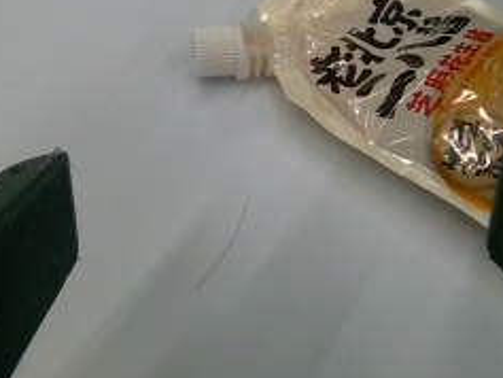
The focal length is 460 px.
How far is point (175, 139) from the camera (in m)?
0.157
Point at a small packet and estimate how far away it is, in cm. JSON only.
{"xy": [429, 77], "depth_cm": 14.8}
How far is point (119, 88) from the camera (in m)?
0.169
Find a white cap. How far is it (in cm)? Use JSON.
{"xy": [219, 47], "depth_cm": 16.3}
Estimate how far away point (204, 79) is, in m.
0.170
